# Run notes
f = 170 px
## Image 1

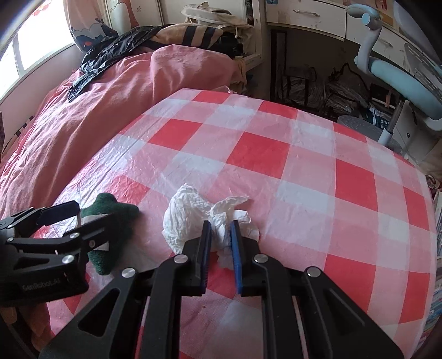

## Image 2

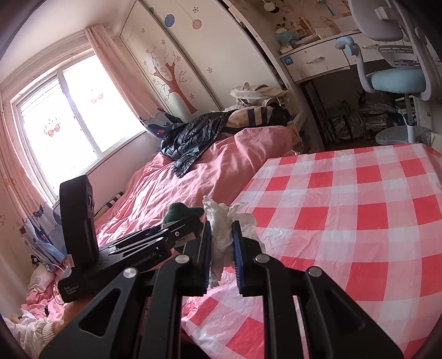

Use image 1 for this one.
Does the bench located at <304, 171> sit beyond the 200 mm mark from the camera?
no
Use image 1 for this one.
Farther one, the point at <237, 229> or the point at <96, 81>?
point at <96, 81>
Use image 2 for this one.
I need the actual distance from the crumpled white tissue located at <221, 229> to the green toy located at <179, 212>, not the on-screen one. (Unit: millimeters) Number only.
94
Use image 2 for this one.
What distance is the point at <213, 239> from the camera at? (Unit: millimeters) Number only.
114
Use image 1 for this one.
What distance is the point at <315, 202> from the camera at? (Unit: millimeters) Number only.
130
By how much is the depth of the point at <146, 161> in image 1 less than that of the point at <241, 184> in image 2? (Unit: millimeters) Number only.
306
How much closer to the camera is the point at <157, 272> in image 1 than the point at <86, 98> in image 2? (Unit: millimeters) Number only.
1122
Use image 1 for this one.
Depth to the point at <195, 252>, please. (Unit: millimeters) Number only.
89
